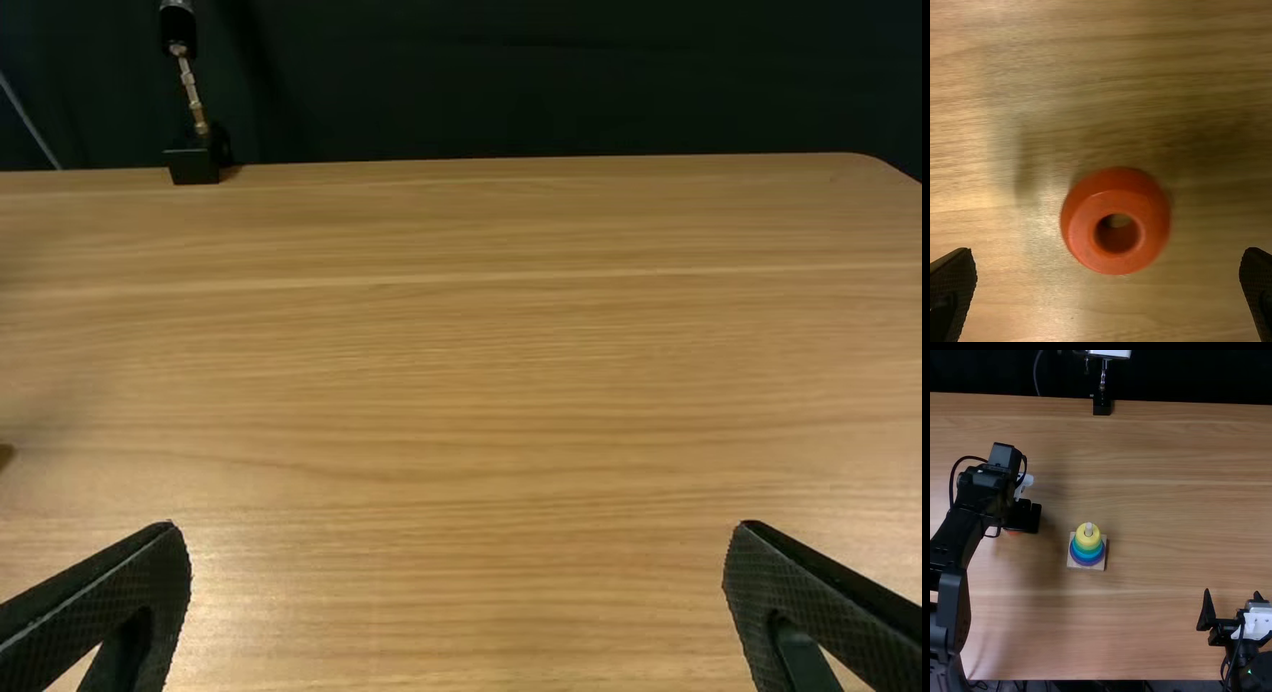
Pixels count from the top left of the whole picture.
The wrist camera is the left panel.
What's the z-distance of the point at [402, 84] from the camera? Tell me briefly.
Somewhere near 623 mm.
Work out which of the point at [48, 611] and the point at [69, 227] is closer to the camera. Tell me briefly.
The point at [48, 611] is the nearer one.
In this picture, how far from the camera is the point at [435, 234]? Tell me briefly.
Looks like 465 mm.
